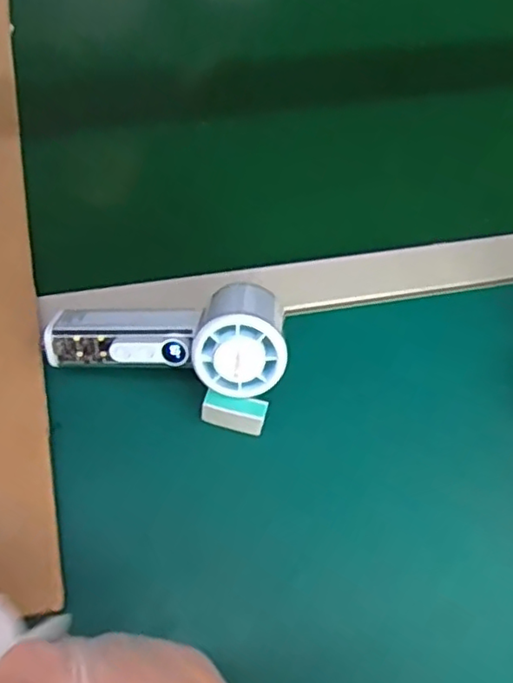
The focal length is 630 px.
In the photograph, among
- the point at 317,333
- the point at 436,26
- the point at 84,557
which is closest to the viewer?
the point at 84,557

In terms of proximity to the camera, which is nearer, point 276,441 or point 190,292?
point 276,441

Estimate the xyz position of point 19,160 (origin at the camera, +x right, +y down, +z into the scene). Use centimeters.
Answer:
(-19.4, -14.7, 51.7)

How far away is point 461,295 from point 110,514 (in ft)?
0.985

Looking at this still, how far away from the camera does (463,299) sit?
0.487 meters

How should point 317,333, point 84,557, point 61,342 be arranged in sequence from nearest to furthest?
1. point 84,557
2. point 61,342
3. point 317,333

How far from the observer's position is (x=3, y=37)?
57.2 centimetres

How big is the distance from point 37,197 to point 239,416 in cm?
25.3

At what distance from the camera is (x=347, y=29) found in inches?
27.59

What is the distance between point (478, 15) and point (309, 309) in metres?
0.445

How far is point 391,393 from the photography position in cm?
44.9

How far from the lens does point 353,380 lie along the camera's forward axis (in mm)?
448

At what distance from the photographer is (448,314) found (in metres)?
0.481

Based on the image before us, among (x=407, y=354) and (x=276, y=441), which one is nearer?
(x=276, y=441)

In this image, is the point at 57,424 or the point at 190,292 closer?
the point at 57,424

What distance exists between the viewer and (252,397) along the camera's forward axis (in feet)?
1.321

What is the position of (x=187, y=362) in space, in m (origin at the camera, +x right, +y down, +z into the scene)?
(-0.044, 0.014, 0.403)

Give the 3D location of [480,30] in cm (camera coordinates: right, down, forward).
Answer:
(23.9, -33.2, 72.2)

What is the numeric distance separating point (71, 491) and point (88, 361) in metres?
0.085

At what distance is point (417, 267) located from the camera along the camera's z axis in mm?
503

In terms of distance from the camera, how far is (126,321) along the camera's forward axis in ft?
1.371

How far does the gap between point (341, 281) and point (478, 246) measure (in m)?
0.112

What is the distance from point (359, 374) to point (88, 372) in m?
0.187
